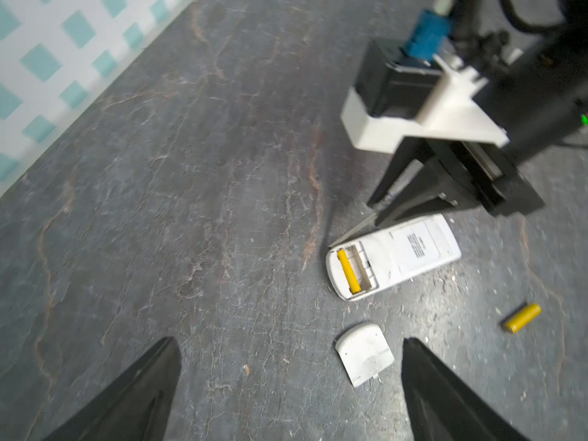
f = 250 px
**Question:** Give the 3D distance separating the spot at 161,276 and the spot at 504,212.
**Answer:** Straight-line distance, the spot at 161,276 to the spot at 504,212: 310 mm.

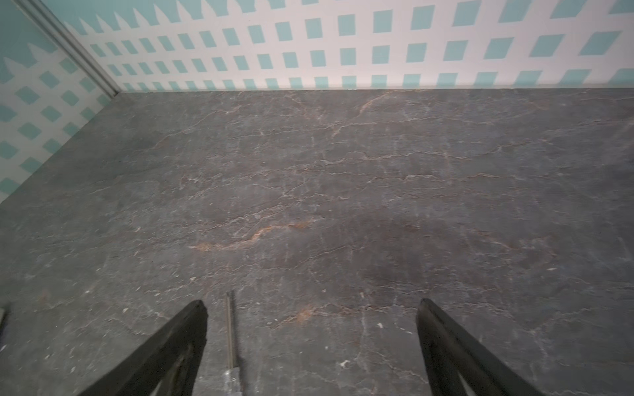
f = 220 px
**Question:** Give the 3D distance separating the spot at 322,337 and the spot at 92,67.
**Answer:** Straight-line distance, the spot at 322,337 to the spot at 92,67: 863 mm.

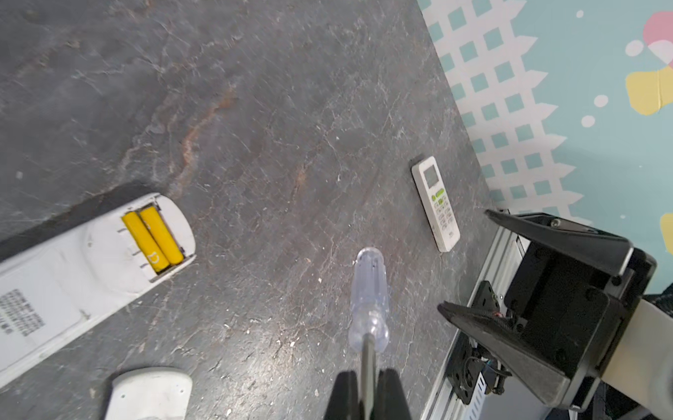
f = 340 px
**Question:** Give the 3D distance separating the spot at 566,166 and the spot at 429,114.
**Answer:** Straight-line distance, the spot at 566,166 to the spot at 429,114: 303 mm.

